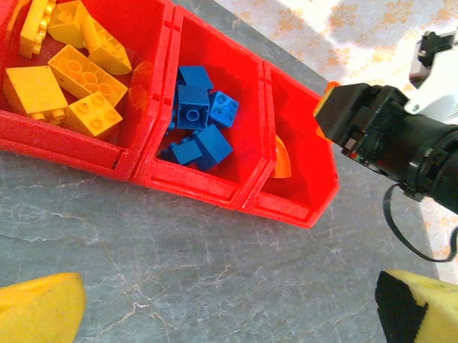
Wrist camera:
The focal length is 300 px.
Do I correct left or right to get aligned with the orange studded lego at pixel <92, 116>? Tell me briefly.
My answer: left.
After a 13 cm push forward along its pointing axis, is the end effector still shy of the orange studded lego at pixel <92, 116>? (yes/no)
Yes
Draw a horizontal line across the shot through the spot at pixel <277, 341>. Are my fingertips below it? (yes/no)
No.
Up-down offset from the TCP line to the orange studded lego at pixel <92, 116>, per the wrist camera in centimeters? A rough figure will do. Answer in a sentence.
Moving 1 cm up aligns it.
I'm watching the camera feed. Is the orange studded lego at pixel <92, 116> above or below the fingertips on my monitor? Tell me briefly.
In the shot, the orange studded lego at pixel <92, 116> is above the fingertips.
